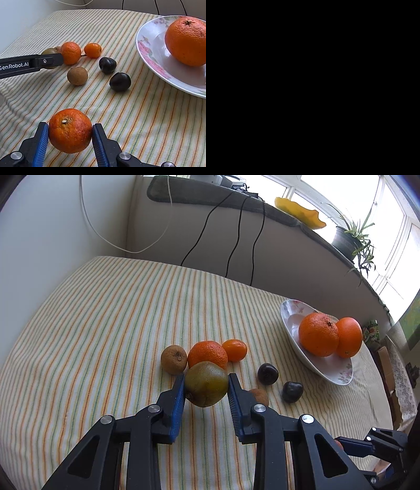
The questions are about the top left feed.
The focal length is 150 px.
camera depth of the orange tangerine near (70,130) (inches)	4.3
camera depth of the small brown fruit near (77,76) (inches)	7.8
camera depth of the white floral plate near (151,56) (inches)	7.6
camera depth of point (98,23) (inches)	13.0
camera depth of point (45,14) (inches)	17.8
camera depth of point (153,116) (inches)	6.3
